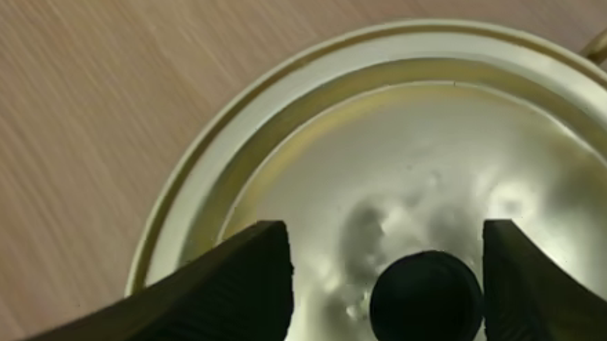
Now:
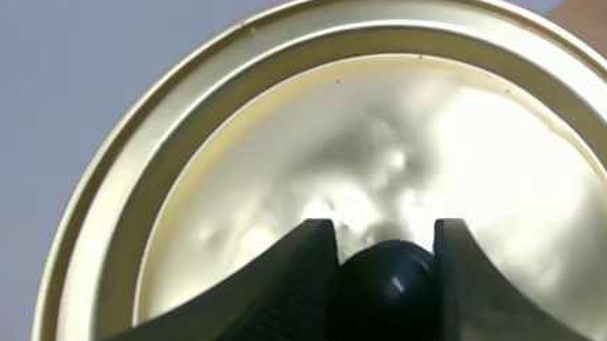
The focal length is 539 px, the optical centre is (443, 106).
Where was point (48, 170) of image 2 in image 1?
out of view
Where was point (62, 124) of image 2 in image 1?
out of view
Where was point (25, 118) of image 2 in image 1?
out of view
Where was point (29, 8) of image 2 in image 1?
out of view
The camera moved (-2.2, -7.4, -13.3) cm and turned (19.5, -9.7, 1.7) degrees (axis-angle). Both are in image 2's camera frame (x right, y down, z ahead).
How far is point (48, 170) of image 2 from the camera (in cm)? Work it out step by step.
Match in image 1: out of view, so can't triangulate
Depth by eye ≈ 32.6 cm
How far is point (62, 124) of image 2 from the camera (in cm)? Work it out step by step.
Match in image 1: out of view, so can't triangulate
Depth by eye ≈ 31.4 cm
